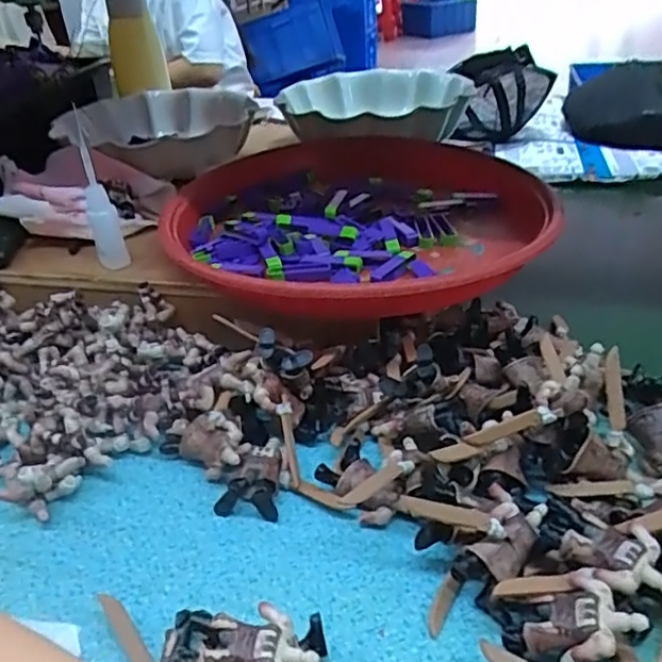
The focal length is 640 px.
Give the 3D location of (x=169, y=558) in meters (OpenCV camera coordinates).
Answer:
(-0.091, 0.128, 0.362)

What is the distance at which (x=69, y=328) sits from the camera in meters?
0.50

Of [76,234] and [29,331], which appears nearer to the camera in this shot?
[29,331]

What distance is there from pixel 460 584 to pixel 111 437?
240 mm

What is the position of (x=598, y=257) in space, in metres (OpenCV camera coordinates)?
(0.369, -0.102, 0.889)

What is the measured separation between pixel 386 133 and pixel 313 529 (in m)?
0.44

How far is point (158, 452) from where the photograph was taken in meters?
0.43

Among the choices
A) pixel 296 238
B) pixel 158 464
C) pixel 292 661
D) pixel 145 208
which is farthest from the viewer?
pixel 145 208

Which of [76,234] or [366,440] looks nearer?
[366,440]

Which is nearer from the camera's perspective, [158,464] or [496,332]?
[158,464]

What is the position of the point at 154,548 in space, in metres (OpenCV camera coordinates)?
(-0.101, 0.125, 0.370)

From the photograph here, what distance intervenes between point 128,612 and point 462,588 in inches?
6.79

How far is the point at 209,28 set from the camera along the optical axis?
1.53 meters

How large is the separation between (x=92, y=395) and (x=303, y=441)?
5.74 inches

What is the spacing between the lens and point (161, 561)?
361mm

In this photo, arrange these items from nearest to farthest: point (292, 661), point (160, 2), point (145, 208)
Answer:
point (292, 661) → point (145, 208) → point (160, 2)

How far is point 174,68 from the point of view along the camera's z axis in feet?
5.14

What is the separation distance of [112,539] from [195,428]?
81mm

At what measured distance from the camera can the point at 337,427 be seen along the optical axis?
416 millimetres

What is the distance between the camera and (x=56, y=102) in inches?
29.08

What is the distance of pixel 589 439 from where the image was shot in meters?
0.35

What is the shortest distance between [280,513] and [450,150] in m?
0.37

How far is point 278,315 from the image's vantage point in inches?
18.89
